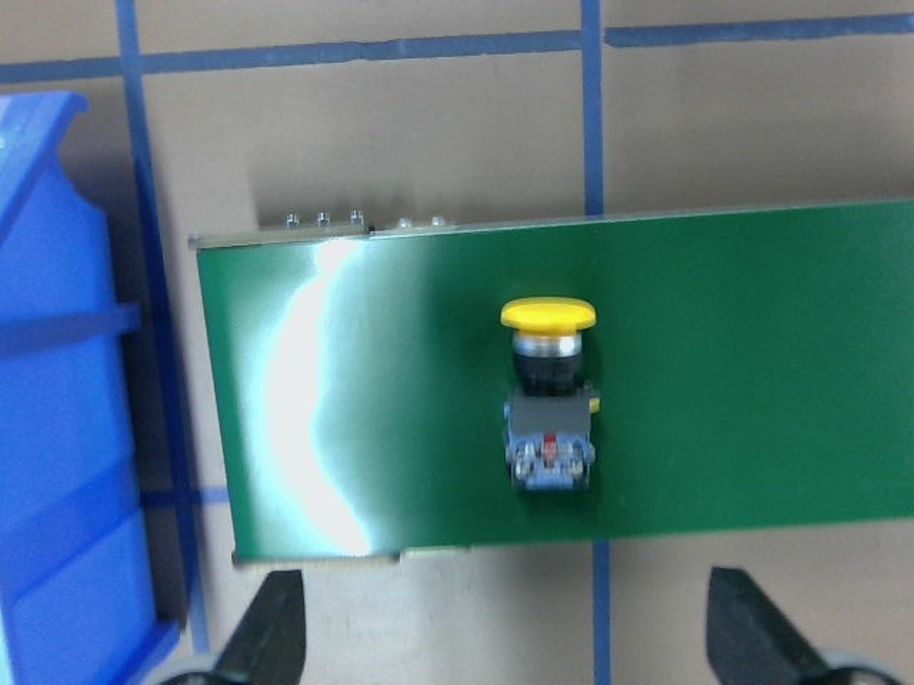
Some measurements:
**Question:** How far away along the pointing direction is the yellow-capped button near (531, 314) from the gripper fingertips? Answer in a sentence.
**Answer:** It's 137 mm.

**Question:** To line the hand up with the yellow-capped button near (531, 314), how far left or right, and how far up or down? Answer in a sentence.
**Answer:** You'd go 18 mm to the right and 56 mm up.

